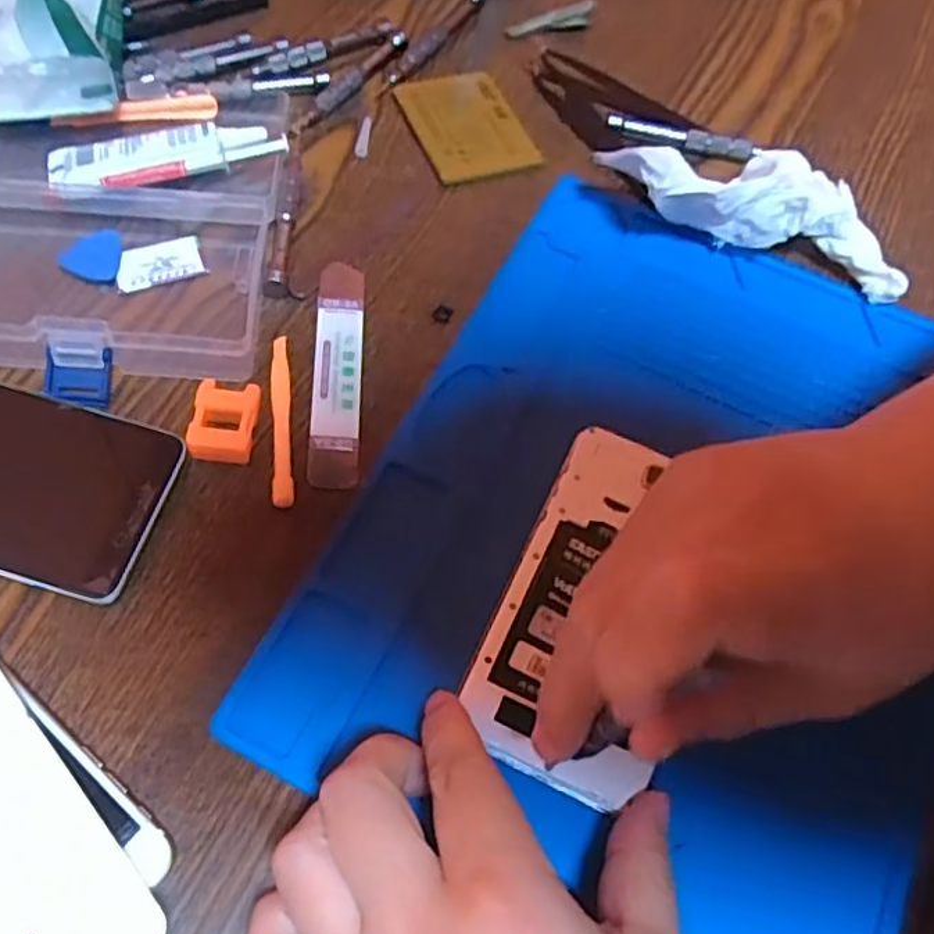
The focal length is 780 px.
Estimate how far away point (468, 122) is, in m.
0.40
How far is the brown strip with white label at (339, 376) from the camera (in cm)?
33.7
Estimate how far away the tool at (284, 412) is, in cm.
32.4
